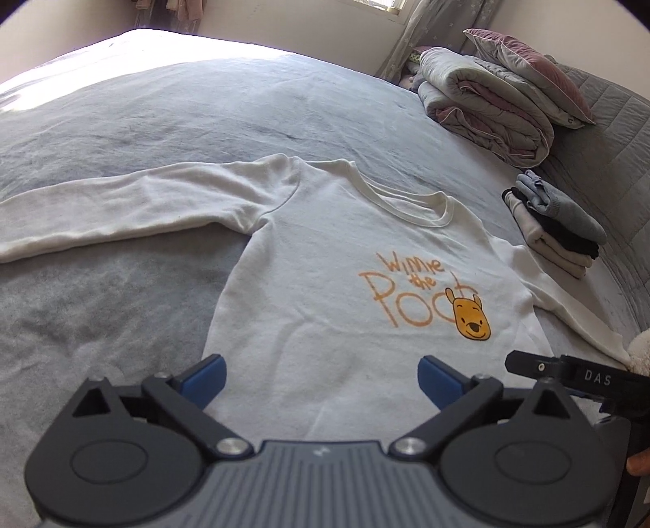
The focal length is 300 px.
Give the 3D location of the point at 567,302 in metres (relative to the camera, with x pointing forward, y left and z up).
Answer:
(0.381, -0.409, -0.027)

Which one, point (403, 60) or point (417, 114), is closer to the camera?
point (417, 114)

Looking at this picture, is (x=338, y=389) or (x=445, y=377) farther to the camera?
(x=338, y=389)

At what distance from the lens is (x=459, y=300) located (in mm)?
279

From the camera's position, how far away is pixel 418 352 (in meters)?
0.224

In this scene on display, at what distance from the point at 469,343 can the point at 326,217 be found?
18.1 centimetres

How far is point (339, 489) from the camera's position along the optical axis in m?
0.048

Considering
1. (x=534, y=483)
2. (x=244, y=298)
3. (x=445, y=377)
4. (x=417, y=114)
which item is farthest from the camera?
(x=417, y=114)

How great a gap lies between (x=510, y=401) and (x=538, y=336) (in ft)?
0.919

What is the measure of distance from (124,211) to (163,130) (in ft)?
0.609

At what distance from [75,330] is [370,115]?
0.715 m

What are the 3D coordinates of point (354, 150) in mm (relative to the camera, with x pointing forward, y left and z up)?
(437, -52, 211)

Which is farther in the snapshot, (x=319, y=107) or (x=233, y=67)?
(x=233, y=67)

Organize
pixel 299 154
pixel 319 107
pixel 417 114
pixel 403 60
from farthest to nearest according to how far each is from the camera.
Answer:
pixel 403 60, pixel 417 114, pixel 319 107, pixel 299 154

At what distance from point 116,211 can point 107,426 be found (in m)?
0.225

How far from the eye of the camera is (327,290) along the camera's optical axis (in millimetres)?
235

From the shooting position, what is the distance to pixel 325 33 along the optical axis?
1.725 meters

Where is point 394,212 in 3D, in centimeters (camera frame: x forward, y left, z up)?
(33.8, -8.5, 8.6)

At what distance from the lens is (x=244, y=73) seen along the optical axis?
0.622 m

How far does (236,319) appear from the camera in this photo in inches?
7.46

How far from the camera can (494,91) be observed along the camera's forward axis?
74.8 cm

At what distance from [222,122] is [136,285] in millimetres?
312

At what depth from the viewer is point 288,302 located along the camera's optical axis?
216 mm
